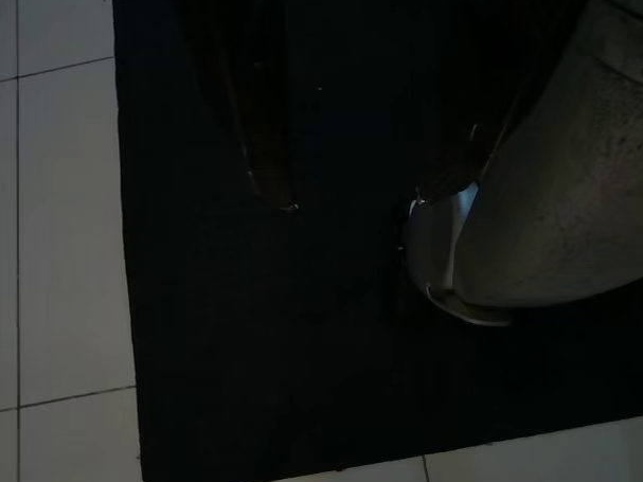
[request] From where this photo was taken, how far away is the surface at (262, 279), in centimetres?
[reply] The depth is 50.4 centimetres.
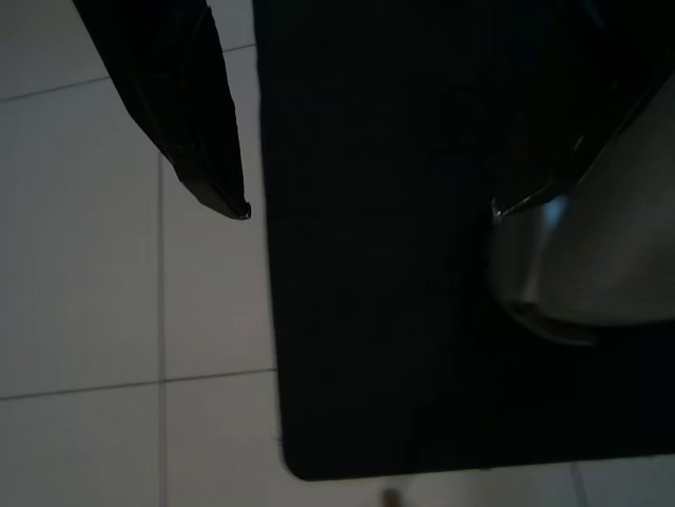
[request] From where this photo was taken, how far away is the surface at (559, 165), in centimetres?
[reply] The depth is 8.1 centimetres.
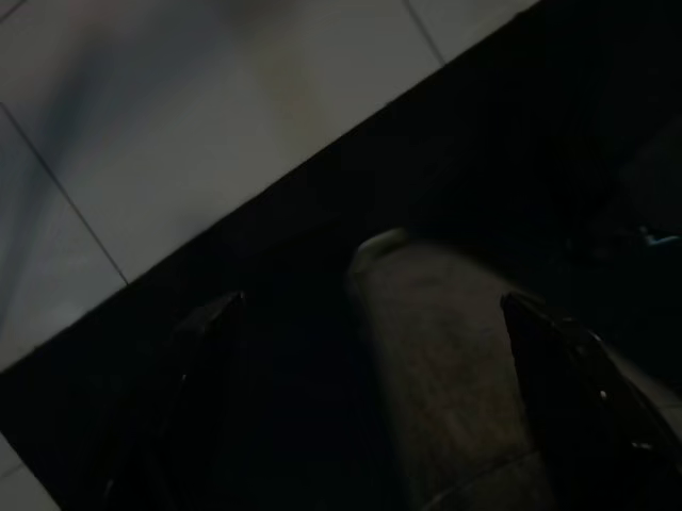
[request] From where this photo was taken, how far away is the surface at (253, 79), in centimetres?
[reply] The depth is 50.5 centimetres.
